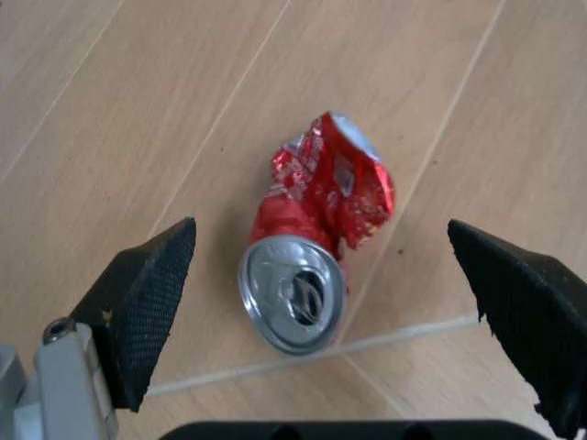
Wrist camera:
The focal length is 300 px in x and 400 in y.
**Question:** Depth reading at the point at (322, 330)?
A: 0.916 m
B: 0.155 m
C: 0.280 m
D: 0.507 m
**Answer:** B

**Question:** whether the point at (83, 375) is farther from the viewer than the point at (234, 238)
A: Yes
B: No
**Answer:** B

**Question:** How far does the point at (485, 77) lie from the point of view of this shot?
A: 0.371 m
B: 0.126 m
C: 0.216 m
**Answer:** C

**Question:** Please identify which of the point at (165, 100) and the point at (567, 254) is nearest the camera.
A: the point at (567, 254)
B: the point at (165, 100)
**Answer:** A

